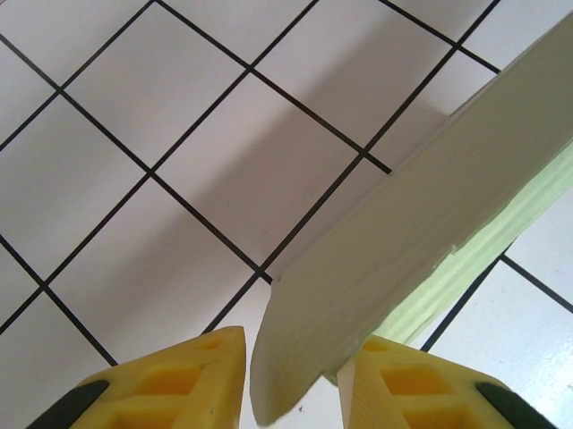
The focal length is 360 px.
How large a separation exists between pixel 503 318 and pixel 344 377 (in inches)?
6.38

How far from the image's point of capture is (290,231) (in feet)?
0.72

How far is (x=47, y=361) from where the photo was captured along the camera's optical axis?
21.6 cm

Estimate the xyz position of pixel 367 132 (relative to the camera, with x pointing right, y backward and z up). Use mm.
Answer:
(54, -230, 54)

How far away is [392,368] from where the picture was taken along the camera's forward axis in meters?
0.07

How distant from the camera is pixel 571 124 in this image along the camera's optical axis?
0.09m

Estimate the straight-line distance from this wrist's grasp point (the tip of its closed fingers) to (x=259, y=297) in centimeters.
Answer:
12.1

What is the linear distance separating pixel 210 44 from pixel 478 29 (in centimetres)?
18.6

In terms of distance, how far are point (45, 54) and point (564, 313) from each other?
0.39m

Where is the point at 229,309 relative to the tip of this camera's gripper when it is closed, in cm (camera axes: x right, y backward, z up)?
(-3.5, -12.0, -2.2)

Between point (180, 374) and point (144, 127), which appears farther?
point (144, 127)

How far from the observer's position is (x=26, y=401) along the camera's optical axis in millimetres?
212

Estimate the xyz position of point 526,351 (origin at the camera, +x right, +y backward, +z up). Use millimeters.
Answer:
(134, -194, -75)

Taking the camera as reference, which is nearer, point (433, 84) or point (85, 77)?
point (433, 84)

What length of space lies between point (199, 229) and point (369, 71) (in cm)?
15.5

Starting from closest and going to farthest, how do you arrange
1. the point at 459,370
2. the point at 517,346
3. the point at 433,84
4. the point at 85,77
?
the point at 459,370, the point at 517,346, the point at 433,84, the point at 85,77

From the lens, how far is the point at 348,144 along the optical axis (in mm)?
229

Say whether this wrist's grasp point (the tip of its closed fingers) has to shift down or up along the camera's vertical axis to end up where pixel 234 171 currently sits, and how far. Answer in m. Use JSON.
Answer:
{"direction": "up", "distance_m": 0.064}

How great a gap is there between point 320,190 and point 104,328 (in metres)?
0.16

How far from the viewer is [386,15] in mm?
247

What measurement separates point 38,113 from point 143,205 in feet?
0.37

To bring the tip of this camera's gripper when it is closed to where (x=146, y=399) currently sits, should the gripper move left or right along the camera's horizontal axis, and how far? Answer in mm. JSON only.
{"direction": "left", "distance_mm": 25}

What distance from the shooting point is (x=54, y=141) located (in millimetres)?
249

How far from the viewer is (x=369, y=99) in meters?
0.23

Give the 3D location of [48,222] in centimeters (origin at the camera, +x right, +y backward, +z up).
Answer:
(-15.9, -23.6, -0.4)

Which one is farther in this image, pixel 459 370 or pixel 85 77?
pixel 85 77

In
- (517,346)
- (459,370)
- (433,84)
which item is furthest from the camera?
(433,84)
